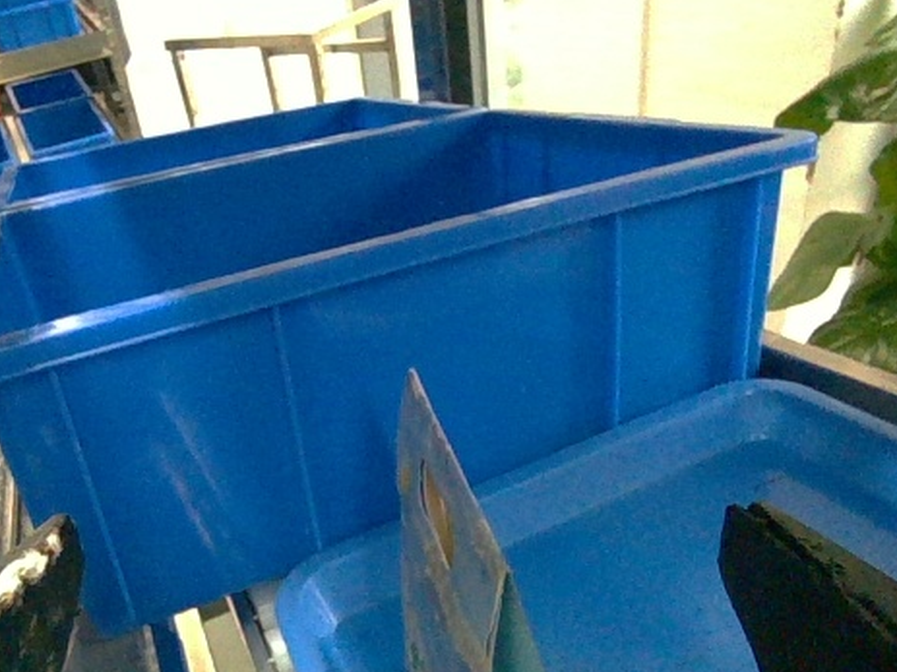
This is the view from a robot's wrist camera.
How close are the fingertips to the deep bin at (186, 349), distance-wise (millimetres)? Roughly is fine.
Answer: 258 mm
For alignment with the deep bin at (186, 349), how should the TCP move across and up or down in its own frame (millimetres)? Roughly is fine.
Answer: 76 mm to the left, then 101 mm down
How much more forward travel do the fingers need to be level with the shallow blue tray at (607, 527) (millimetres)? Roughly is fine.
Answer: 244 mm
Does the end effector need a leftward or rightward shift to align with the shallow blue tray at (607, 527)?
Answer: right
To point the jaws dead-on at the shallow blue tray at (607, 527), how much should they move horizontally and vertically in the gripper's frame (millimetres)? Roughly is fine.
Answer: 137 mm to the right, then 224 mm down
